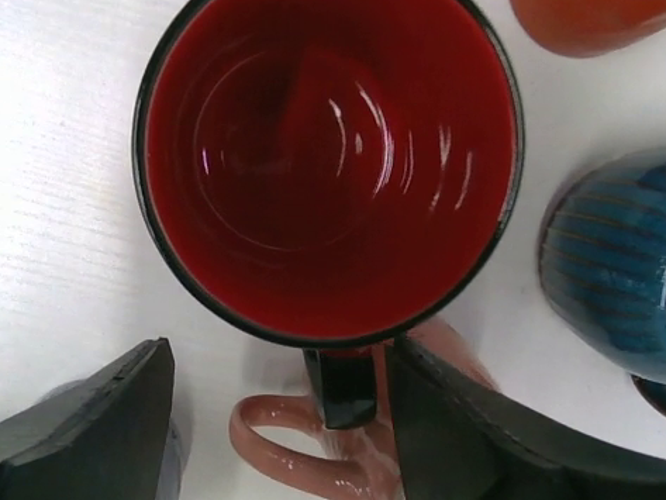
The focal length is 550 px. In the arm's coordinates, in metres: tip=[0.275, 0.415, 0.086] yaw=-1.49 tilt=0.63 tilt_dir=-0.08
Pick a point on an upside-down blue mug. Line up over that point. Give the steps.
Upside-down blue mug: at (648, 262)
Spot straight below the gripper: (260, 290)
Offset right in the image ~ 0.115 m
Offset up in the image ~ 0.020 m
Image right, in the arm's axes = (cos(yaw), sin(yaw)) = (cos(-1.49), sin(-1.49)) = (0.081, -0.997)
Image up, in the arm's axes = (-sin(yaw), cos(yaw)) = (0.997, 0.081)
Move = offset right * image right + offset up * image up = 0.115 * (0.081, -0.997) + 0.020 * (0.997, 0.081) = (0.029, -0.113) m
Goal = tip + move = (0.275, 0.415) + (0.029, -0.113) = (0.304, 0.302) m
Distance to move = sqrt(0.029**2 + (-0.113)**2) = 0.117 m
Lined up already (within 0.02 m)? 0.117 >= 0.02, so no
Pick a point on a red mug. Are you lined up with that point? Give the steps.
Red mug: at (327, 142)
Spot straight below the gripper: (260, 290)
Offset right in the image ~ 0.023 m
Offset up in the image ~ 0.055 m
Image right, in the arm's axes = (cos(yaw), sin(yaw)) = (cos(-1.49), sin(-1.49)) = (0.081, -0.997)
Image up, in the arm's axes = (-sin(yaw), cos(yaw)) = (0.997, 0.081)
Move = offset right * image right + offset up * image up = 0.023 * (0.081, -0.997) + 0.055 * (0.997, 0.081) = (0.057, -0.018) m
Goal = tip + move = (0.275, 0.415) + (0.057, -0.018) = (0.332, 0.397) m
Distance to move = sqrt(0.057**2 + (-0.018)**2) = 0.060 m
Lined up (within 0.02 m)? 0.060 >= 0.02, so no
